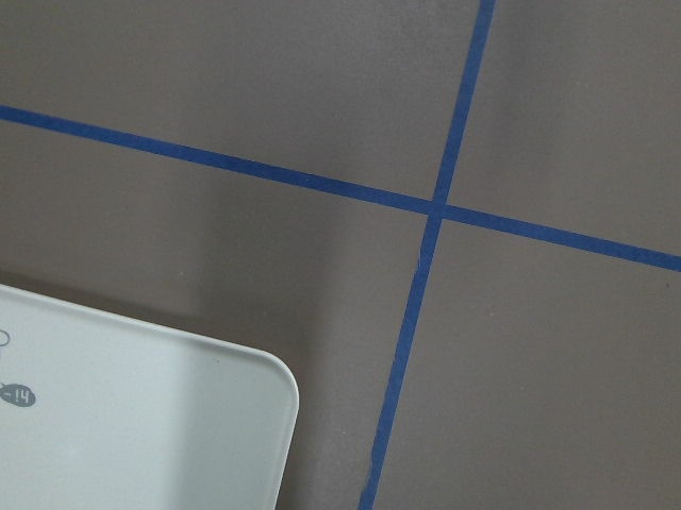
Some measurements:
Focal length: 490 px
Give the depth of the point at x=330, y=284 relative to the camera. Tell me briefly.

35 cm or so.

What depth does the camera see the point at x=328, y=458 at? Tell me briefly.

The camera is 35 cm from the point at x=328, y=458.

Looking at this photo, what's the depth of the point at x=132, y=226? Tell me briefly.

35 cm.

